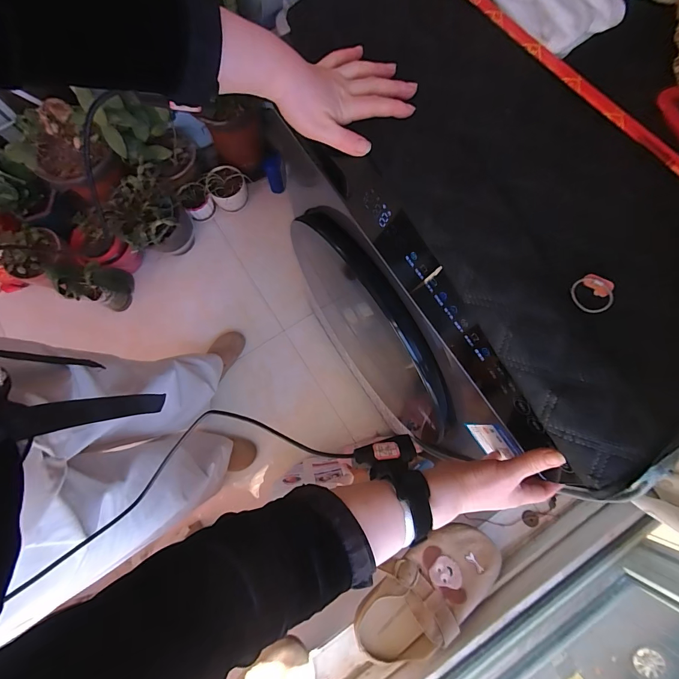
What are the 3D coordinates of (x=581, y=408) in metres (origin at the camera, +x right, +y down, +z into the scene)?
(0.204, 0.058, 0.290)

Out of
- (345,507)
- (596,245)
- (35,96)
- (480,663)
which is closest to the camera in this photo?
(345,507)

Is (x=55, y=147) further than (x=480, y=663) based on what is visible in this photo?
Yes

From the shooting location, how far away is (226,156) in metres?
1.21

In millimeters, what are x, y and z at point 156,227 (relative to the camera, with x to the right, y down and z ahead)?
(-544, -335, 1027)

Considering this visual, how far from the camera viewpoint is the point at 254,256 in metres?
1.27

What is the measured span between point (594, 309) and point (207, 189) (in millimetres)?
1200

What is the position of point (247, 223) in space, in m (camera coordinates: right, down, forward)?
(-0.345, -0.435, 1.293)

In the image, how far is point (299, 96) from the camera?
32.5cm

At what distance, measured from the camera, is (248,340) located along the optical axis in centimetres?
118.0

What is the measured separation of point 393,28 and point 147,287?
3.715ft

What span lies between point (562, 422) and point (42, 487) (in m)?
0.52

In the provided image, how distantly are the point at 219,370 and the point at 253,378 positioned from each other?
4.70 inches

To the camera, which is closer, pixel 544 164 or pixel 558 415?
pixel 558 415

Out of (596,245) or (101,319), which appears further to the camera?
(101,319)

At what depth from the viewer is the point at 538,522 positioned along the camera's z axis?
54.3cm

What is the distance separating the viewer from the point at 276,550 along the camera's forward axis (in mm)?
268

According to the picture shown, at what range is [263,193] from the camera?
130.4cm

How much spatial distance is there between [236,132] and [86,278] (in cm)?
64.7

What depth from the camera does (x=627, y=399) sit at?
296 millimetres

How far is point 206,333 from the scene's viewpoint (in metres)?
1.20

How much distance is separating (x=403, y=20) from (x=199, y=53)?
0.923ft

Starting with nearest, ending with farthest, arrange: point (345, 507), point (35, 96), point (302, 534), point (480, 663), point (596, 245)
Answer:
point (302, 534) < point (345, 507) < point (596, 245) < point (480, 663) < point (35, 96)
